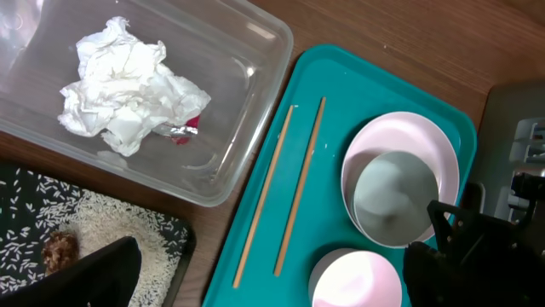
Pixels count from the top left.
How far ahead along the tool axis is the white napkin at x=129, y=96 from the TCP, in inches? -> Still 7.7 in.
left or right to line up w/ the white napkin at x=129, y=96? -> It's left for the white napkin at x=129, y=96.
